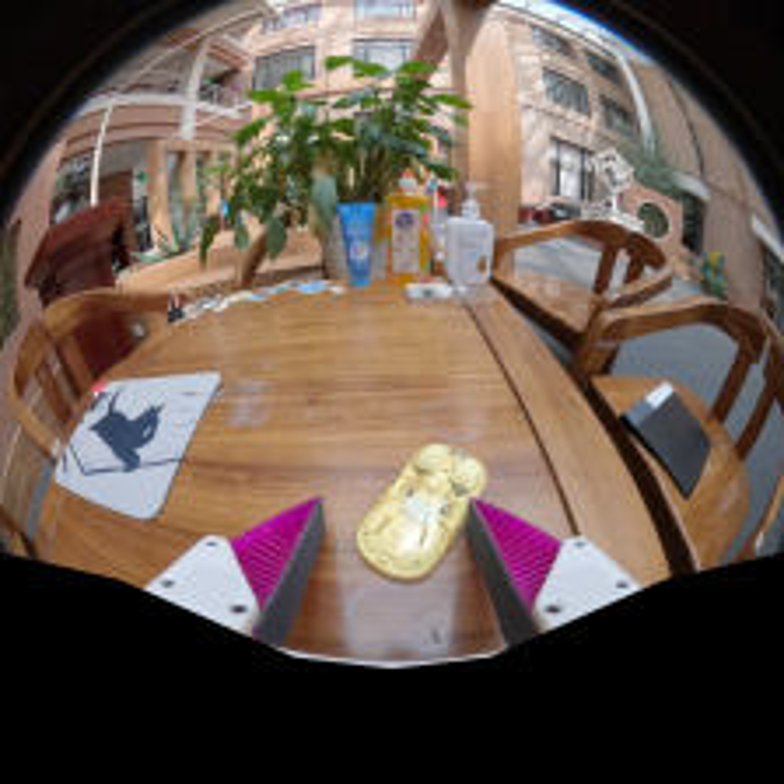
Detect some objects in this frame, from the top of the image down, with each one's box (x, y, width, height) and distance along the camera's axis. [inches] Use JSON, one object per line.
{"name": "yellow dish soap bottle", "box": [385, 168, 45, 119], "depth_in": 18.1}
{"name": "white pump bottle", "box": [444, 182, 50, 105], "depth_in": 19.3}
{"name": "blue squeeze tube", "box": [336, 203, 38, 84], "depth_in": 18.9}
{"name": "wooden chair", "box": [494, 220, 182, 130], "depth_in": 34.0}

